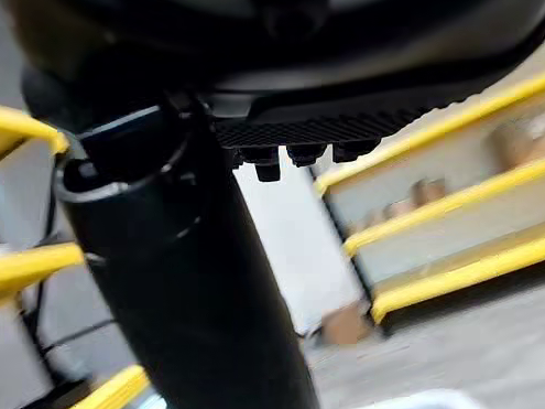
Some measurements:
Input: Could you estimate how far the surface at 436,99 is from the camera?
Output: 7 centimetres
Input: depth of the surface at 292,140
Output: 9 centimetres
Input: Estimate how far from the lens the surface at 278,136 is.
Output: 9 centimetres
